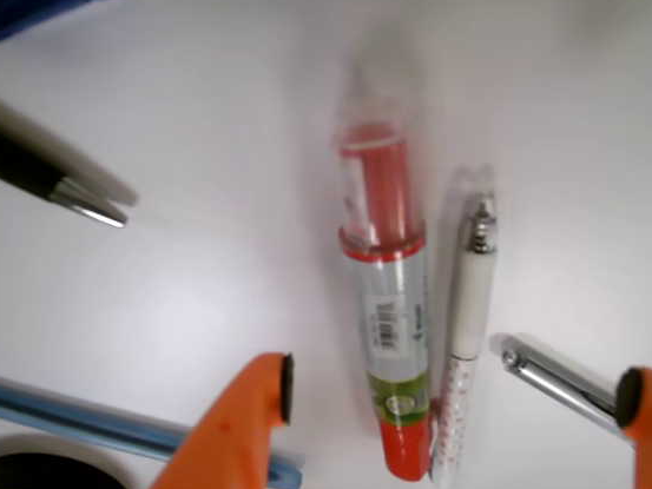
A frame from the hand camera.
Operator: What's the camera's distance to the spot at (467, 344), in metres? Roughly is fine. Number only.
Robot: 0.12
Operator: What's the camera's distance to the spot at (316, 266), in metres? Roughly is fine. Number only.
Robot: 0.12
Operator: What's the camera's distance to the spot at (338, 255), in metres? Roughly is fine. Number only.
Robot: 0.12
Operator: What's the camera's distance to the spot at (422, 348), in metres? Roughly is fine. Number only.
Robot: 0.11
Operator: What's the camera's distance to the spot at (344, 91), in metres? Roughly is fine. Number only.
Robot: 0.10
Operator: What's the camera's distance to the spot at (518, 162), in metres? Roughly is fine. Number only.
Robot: 0.11
